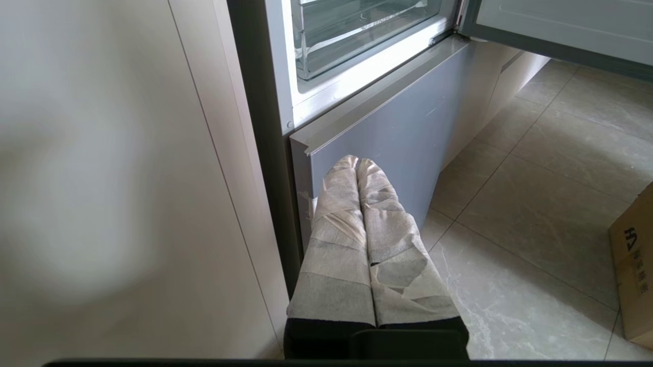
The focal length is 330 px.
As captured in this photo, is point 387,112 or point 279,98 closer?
point 279,98

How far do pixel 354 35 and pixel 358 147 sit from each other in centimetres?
22.5

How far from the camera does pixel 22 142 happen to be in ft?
0.976

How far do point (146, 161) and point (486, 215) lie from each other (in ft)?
4.567

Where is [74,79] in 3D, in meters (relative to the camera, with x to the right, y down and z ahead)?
(-0.228, -0.096, 0.303)

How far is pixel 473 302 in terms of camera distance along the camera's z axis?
1.172 m

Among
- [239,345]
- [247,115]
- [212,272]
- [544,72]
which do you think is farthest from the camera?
[544,72]

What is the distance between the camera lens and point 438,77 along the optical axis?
74.9cm

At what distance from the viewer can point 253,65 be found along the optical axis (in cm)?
46.1

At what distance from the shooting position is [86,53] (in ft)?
0.988

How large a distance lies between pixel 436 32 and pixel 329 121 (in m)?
0.421

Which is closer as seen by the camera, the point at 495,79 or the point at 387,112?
the point at 387,112

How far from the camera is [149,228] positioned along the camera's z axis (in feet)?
1.467

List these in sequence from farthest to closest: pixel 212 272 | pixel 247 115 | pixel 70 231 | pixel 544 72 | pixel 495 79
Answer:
pixel 544 72 → pixel 495 79 → pixel 212 272 → pixel 247 115 → pixel 70 231

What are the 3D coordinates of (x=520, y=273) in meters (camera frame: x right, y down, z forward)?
(0.732, 0.329, 1.246)

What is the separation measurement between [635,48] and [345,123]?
550mm

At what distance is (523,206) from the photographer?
4.836 feet

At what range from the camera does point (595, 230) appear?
4.532 ft

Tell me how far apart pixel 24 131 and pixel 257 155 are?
29.3 centimetres

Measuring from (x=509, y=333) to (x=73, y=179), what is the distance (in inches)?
49.17

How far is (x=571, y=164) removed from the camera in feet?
5.446

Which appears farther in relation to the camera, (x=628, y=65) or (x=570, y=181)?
(x=570, y=181)

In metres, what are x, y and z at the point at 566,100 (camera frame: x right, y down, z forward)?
(1.485, -0.527, 2.048)
